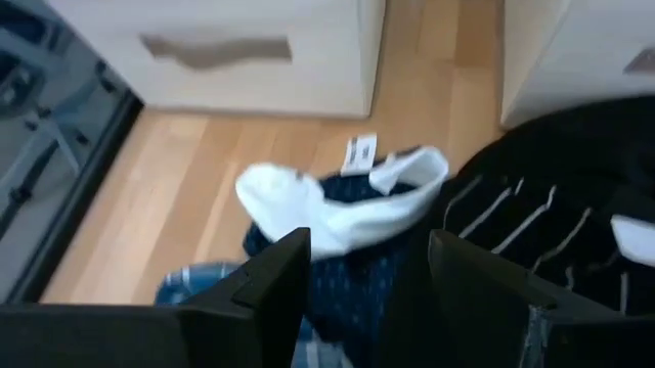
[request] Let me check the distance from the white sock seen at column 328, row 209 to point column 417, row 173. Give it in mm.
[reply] 79 mm
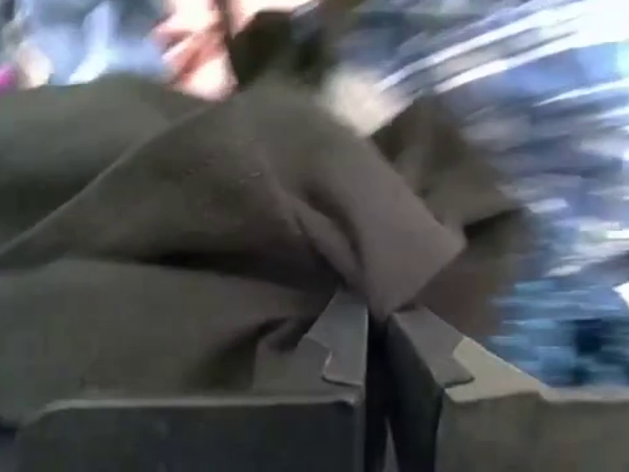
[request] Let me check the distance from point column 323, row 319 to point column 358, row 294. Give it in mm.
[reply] 15 mm
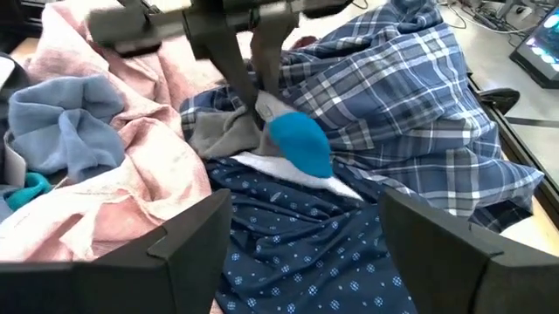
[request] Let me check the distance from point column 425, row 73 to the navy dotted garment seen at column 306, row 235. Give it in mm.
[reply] 157 mm
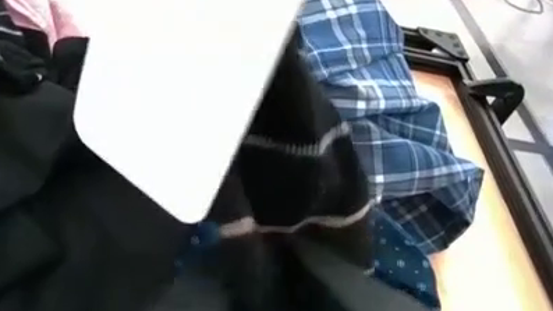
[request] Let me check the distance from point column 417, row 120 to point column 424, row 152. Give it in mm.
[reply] 30 mm
